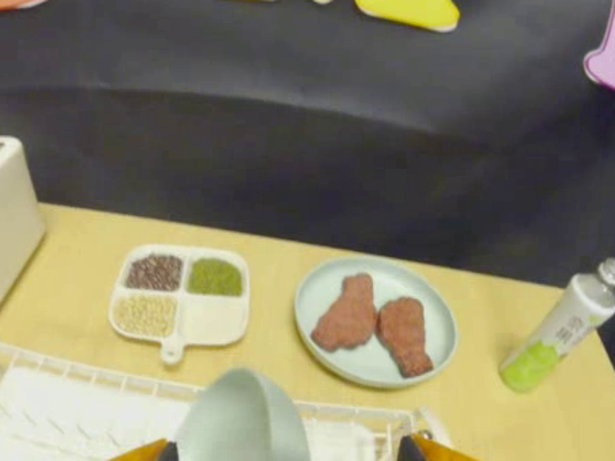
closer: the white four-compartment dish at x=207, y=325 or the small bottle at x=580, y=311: the small bottle
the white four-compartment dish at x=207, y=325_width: 0.160 meters
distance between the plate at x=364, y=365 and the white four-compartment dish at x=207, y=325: 0.177 meters
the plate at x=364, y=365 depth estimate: 0.461 meters
